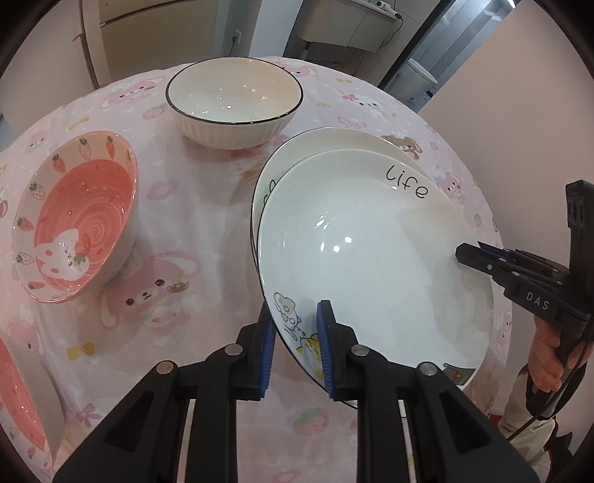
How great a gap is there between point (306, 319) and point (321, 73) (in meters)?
0.371

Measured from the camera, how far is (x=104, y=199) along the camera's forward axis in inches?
5.34

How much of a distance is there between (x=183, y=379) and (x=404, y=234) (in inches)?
7.52

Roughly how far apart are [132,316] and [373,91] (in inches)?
18.22

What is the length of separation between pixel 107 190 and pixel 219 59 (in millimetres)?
160

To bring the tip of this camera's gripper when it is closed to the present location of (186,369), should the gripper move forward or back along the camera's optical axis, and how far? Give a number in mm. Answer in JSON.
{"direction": "back", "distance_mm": 63}

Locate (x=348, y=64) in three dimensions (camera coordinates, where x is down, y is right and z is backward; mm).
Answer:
(-1797, 521, -1655)

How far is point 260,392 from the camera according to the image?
6.4 cm

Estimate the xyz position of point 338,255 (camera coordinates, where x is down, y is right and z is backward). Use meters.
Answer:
(0.005, 0.030, -0.161)

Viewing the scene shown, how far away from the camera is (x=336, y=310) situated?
143 mm

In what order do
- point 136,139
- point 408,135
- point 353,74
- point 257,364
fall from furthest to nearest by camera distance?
1. point 353,74
2. point 408,135
3. point 136,139
4. point 257,364

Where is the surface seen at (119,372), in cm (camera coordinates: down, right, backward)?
(9.1, -12.9, -11.0)

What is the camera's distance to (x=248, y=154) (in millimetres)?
197

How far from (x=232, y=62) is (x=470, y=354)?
13.55 inches

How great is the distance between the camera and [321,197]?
0.164m

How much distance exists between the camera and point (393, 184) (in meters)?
0.187

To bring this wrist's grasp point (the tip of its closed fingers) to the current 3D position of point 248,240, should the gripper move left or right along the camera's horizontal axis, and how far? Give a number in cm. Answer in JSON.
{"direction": "left", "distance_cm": 3.6}

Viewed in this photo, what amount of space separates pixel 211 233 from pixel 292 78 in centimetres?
15.8

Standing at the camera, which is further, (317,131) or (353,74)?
(353,74)

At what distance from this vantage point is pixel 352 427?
14.5 centimetres

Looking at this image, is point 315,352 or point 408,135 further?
point 408,135

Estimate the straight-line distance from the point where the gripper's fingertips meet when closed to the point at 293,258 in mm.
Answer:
30

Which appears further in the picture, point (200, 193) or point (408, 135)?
point (408, 135)

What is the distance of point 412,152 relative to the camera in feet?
0.924

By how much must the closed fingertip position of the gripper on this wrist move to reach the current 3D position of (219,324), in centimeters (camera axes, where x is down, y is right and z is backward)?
(1.8, -5.3, -1.6)

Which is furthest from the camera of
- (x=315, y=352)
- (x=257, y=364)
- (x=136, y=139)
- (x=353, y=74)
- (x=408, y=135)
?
(x=353, y=74)

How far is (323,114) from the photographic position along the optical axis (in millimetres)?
250
